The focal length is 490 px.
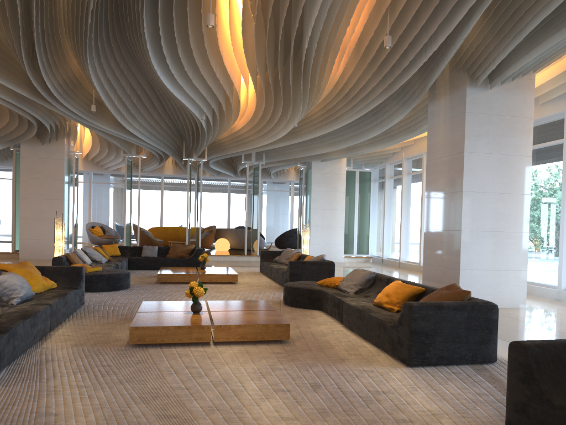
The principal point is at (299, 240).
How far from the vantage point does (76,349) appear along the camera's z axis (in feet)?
15.4

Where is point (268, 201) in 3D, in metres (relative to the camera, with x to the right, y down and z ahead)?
(-1.55, -1.98, 24.53)

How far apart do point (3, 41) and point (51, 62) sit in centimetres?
69

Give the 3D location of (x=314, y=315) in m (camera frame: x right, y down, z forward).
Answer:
(0.21, 1.04, 6.87)

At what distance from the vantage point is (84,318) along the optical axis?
6192 millimetres

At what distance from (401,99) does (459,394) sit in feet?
23.1

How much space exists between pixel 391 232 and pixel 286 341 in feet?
40.2

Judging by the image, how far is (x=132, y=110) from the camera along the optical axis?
10900 millimetres

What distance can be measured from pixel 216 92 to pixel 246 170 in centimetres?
817

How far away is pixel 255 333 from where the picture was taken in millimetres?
5057

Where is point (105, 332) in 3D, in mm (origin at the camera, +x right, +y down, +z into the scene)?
(-2154, 1020, 5439)

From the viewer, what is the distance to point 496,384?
13.0ft

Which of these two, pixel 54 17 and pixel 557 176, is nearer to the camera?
pixel 54 17

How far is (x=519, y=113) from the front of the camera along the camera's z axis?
7.98 metres

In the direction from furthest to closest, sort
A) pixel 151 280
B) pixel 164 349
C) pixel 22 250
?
pixel 22 250, pixel 151 280, pixel 164 349

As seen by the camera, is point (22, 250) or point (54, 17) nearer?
point (54, 17)

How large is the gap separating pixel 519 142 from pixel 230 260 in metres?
10.9

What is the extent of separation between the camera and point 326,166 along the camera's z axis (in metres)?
17.2

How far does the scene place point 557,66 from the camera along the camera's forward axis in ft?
27.2

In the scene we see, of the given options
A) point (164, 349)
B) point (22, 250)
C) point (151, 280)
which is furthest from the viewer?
point (22, 250)

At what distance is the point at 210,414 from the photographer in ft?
10.5

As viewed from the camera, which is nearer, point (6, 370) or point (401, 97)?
point (6, 370)

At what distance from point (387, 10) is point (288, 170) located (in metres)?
17.8
